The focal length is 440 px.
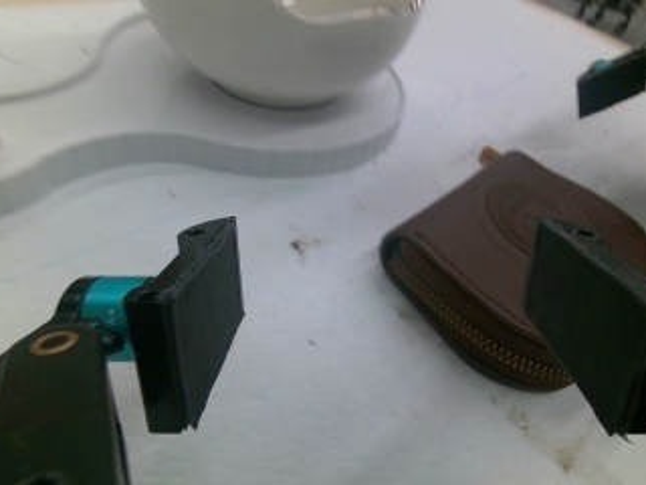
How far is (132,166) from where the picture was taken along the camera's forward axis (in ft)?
0.642

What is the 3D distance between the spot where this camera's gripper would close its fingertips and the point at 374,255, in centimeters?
7.1

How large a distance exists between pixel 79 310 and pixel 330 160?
15.0 cm

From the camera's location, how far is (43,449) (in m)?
0.049

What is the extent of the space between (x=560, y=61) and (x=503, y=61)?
7.2 centimetres

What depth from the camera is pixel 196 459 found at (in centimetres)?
12.1

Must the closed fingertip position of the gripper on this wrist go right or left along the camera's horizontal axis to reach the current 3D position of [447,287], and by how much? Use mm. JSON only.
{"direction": "right", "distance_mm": 27}

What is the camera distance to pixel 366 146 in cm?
22.3

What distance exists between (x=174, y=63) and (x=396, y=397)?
0.664ft

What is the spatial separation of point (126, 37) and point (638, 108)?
0.392 m

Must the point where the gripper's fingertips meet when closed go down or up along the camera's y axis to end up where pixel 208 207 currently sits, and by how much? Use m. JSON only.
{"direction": "up", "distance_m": 0.022}

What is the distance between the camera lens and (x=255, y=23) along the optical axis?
16.8cm

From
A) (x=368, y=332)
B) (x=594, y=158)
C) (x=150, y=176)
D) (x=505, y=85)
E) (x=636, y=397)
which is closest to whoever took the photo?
(x=636, y=397)

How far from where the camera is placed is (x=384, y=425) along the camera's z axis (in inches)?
5.32

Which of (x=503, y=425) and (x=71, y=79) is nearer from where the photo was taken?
(x=503, y=425)

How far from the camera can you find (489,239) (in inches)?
6.40

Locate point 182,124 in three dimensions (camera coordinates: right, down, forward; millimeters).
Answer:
(-63, -53, 200)

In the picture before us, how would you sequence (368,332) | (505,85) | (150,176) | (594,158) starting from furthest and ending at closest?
(505,85) → (594,158) → (150,176) → (368,332)

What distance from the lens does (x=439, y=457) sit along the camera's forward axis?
13.1cm

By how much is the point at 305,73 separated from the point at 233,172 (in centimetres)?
5.5

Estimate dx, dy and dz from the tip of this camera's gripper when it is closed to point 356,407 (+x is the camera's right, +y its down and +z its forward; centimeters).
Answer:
(-0.5, 4.4, 2.5)

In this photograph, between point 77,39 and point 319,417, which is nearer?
point 319,417

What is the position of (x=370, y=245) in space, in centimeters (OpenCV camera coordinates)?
(2.1, 0.1, 18.8)

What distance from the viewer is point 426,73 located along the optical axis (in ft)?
1.052

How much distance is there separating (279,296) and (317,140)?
0.280ft

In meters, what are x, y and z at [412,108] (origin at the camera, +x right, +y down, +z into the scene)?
(0.058, -0.086, 0.279)

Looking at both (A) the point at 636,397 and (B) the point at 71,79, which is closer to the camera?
(A) the point at 636,397
